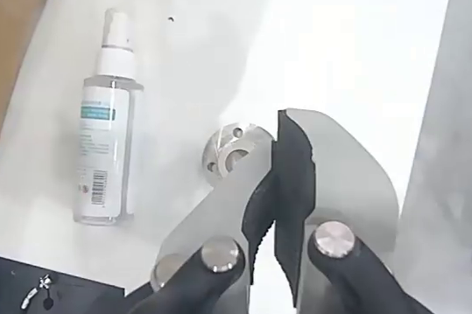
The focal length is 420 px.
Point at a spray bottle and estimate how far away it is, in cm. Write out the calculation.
Position in the image: (109, 100)
Endpoints: (103, 224), (117, 11)
Apparent size = sqrt((117 - 103)^2 + (224 - 11)^2) = 213 px
Physical size ≈ 13.9 cm
Distance from the camera = focal length * physical size / apparent size = 420 * 13.9 / 213 = 27.4 cm
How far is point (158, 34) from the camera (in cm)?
30.2
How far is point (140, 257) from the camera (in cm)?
30.5
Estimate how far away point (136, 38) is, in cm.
30.3
